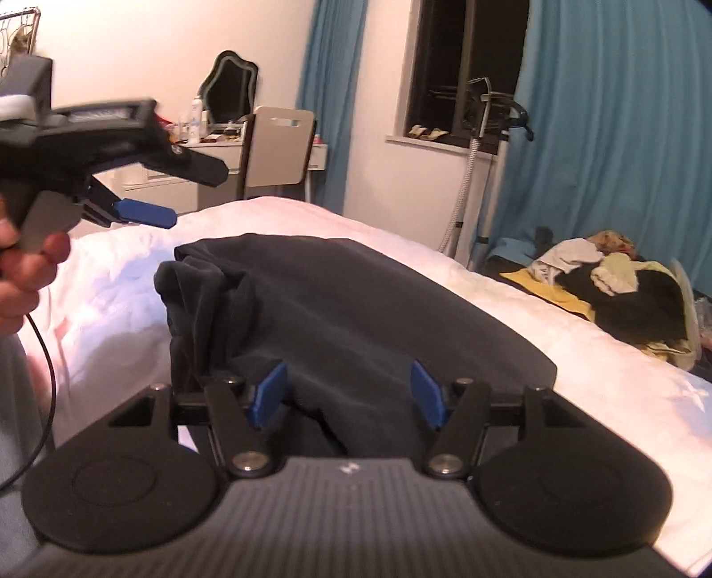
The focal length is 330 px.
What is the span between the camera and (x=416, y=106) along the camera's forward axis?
1.691m

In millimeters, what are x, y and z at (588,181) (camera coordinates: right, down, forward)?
(1000, -450, 1074)

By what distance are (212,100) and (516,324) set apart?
1.821 meters

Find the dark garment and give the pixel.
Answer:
[338, 303]

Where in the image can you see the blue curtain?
(623, 111)

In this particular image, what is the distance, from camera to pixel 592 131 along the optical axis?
3.211ft

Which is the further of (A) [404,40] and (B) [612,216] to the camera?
(A) [404,40]

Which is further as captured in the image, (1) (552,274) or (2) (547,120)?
(2) (547,120)

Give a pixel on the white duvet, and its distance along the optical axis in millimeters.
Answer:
(601, 400), 308 millimeters

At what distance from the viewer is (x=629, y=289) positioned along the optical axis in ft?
2.422

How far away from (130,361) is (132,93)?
1.672 m

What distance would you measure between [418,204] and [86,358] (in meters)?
1.695

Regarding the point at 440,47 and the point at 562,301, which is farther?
the point at 440,47

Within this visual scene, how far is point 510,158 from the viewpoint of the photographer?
114.4cm

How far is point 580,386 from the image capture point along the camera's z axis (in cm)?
33.5

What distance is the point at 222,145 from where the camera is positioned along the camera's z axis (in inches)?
53.59

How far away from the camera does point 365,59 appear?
1648mm

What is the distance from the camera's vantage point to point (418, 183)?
1713 millimetres

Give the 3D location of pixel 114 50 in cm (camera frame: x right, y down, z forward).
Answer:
(-117.6, -118.4, 99.8)

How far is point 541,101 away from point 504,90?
0.304 meters
